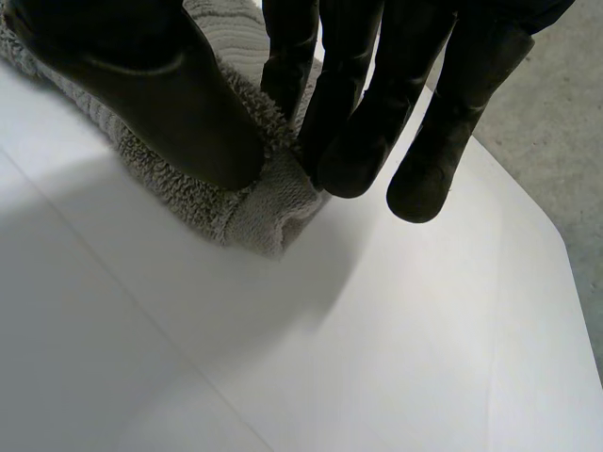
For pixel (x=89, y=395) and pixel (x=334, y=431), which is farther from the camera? Pixel (x=334, y=431).
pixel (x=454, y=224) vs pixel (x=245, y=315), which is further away Pixel (x=454, y=224).
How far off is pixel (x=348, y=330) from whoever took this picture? 15.0 cm.
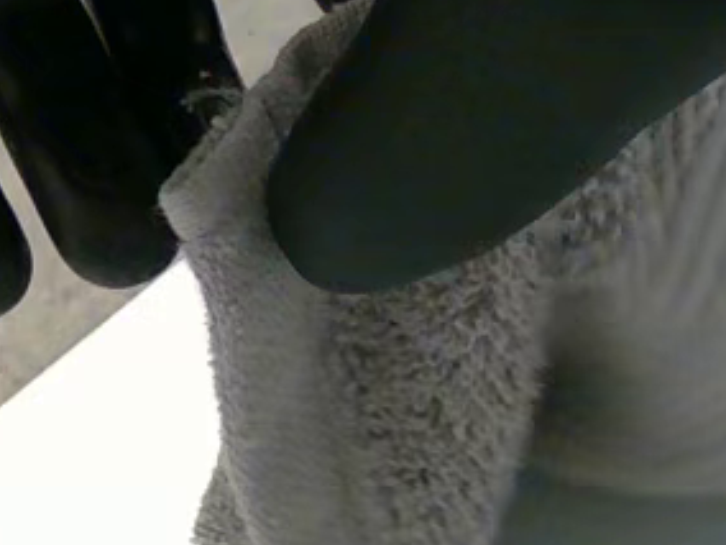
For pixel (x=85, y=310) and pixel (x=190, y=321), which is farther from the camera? Pixel (x=85, y=310).
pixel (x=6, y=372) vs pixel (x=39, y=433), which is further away Pixel (x=6, y=372).
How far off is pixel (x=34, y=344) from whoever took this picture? 62.7 cm.
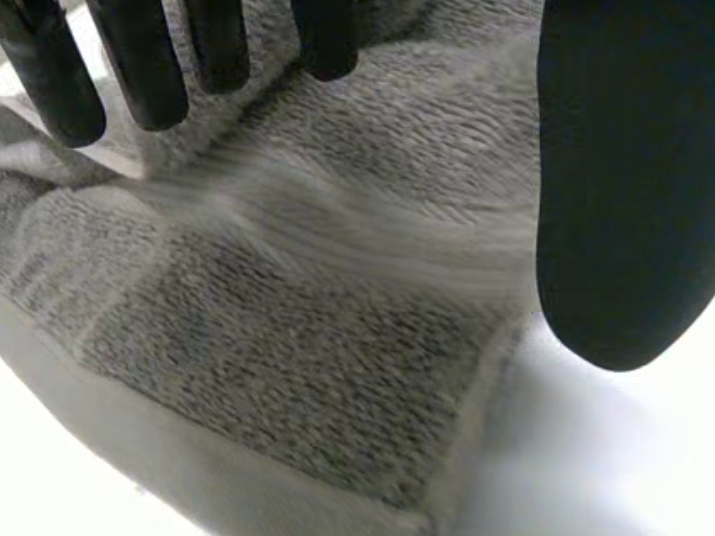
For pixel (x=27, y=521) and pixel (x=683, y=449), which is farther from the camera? Pixel (x=27, y=521).
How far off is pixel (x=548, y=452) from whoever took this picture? 17.5 cm.
